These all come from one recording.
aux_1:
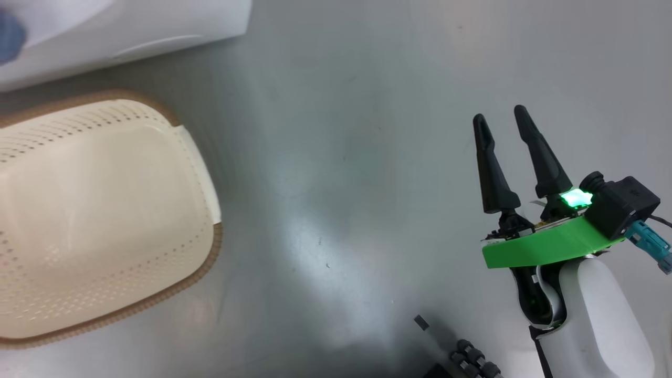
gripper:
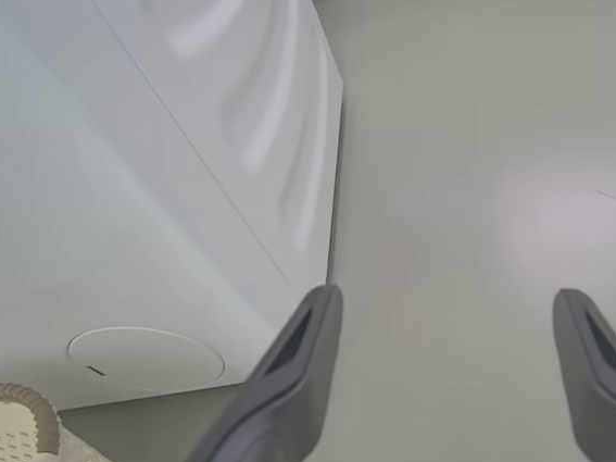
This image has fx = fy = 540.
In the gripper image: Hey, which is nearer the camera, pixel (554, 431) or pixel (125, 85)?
Pixel (125, 85)
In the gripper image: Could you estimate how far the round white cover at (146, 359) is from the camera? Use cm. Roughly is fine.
40cm
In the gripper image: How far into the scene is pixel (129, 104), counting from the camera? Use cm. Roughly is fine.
26cm
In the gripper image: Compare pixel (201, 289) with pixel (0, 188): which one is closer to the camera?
Pixel (0, 188)
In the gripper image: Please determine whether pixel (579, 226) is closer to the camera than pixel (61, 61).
No
